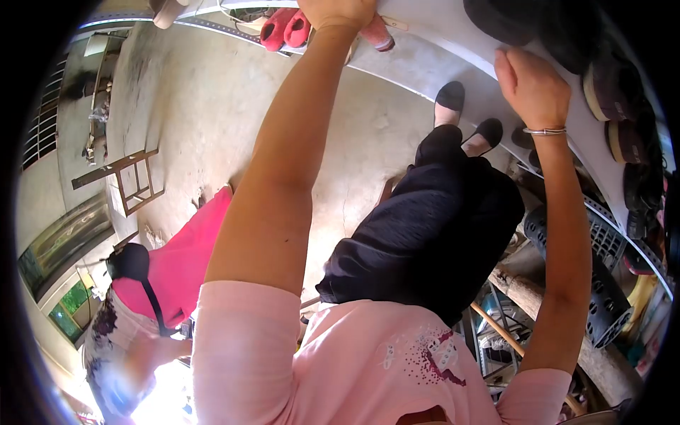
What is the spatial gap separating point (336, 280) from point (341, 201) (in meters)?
0.642

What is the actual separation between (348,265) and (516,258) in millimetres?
1052

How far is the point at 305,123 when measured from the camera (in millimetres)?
167

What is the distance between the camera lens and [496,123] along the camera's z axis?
0.516 m

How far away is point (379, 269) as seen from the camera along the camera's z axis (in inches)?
16.89

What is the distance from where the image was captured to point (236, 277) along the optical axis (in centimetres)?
13.5

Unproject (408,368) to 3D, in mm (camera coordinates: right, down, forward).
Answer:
(60, 143, 180)

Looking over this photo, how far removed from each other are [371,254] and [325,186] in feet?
2.267

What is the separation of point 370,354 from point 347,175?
848 millimetres

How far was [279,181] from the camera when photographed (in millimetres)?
148

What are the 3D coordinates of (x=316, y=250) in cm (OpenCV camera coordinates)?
(-18.1, 13.7, 122.0)

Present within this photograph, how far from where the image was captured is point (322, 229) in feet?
3.788

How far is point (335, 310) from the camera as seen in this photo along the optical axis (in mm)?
380

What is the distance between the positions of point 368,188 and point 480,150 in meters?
0.519

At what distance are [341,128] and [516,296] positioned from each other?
3.354 ft

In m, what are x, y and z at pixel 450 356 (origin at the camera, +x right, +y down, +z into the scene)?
(0.123, 0.158, 0.209)

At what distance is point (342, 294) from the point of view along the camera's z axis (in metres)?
0.449

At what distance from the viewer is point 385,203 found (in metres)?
0.406
